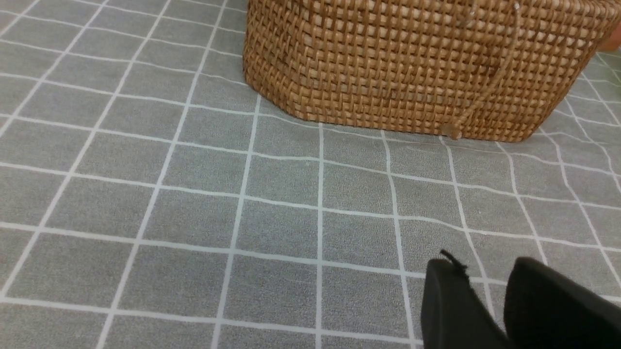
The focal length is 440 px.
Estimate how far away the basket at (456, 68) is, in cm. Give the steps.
Real size ≈ 24.9 cm
Opposite edges: (243, 71), (580, 71)
Size in the image = 580 − 243 = 337 px
Depth = focal length × real size ÷ size in the image = 440 × 24.9 ÷ 337 = 32.5 cm
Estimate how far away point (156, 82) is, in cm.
33.1
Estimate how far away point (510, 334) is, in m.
0.11
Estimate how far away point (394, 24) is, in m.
0.28
